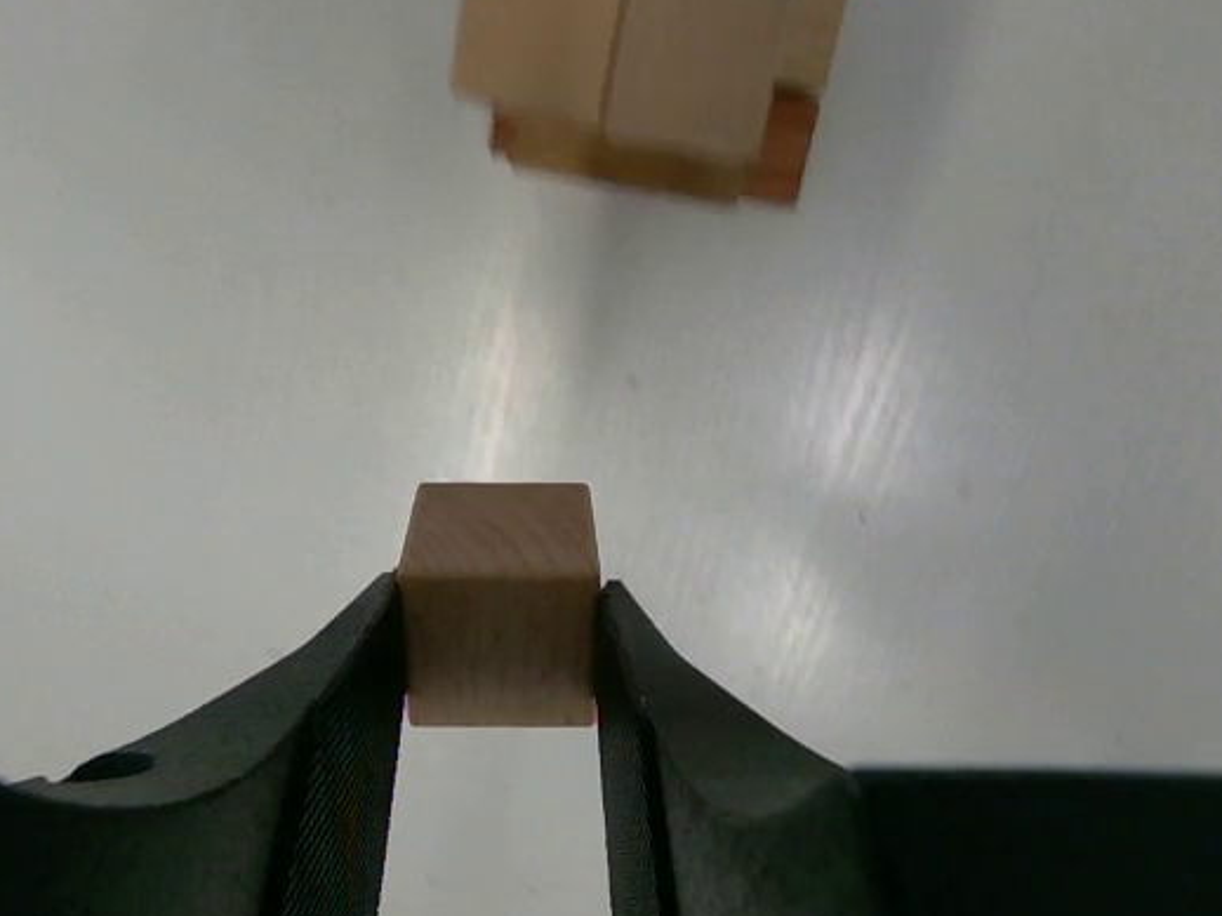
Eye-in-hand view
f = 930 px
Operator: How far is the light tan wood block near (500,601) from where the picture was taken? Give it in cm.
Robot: It's 13.4 centimetres away.
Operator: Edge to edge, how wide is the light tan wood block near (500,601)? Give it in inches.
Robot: Roughly 1.1 inches.
